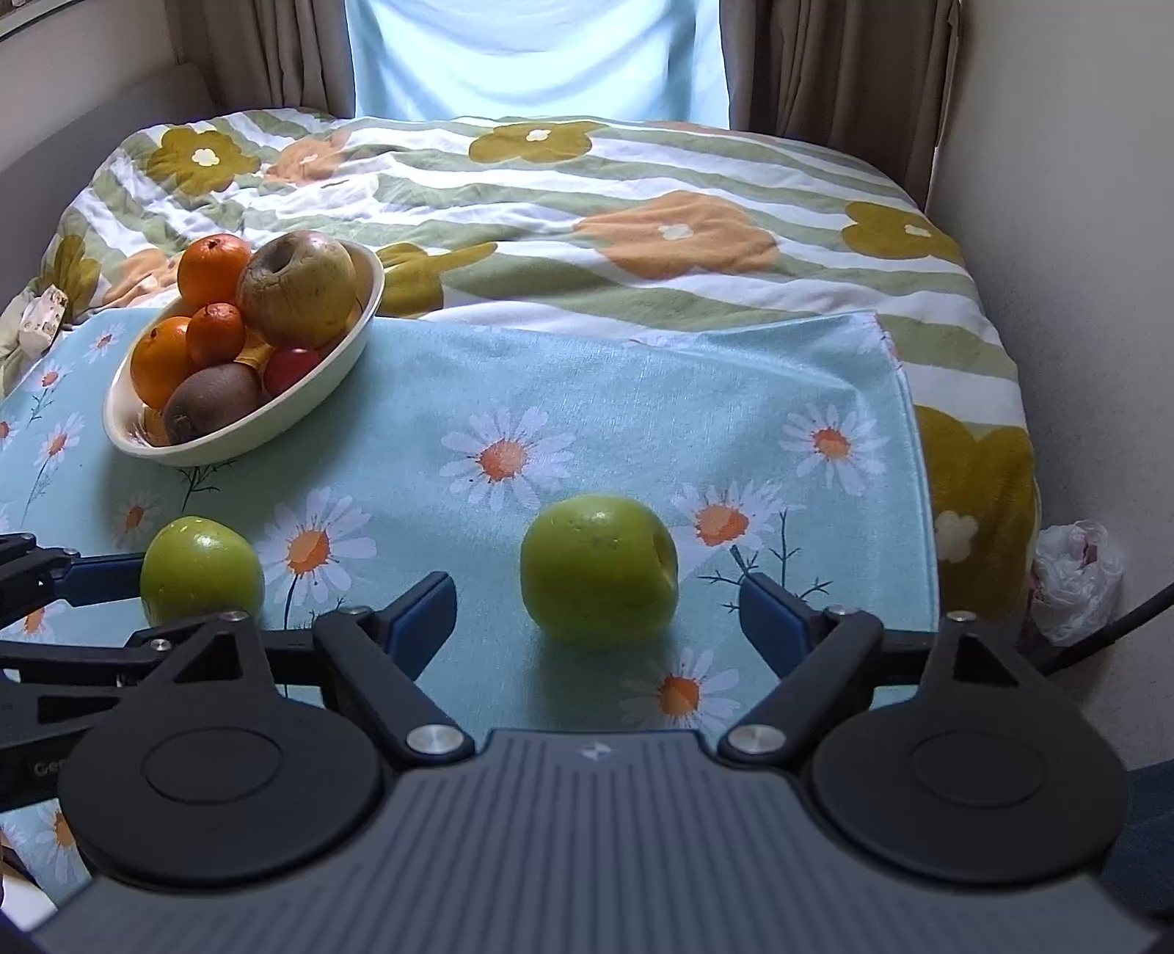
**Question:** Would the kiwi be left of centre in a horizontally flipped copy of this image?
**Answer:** No.

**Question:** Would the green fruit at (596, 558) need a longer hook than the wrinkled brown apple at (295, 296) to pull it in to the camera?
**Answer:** No.

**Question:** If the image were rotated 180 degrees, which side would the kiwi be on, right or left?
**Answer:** Right.

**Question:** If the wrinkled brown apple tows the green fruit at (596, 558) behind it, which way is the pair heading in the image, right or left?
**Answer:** Left.

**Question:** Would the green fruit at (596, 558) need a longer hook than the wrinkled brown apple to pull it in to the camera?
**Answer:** No.

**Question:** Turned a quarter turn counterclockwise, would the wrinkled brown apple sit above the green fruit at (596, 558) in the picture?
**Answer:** No.

